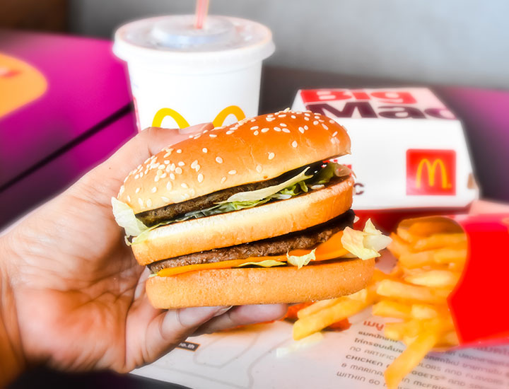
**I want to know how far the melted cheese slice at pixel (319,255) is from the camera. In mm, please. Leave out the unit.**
334

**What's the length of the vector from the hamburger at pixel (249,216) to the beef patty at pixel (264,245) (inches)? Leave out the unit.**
0.5

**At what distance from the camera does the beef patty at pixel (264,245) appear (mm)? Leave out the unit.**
334

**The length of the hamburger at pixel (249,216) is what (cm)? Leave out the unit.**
10.8

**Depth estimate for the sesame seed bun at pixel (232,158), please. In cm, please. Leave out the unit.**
32.9

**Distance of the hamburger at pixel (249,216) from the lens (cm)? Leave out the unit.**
32.9

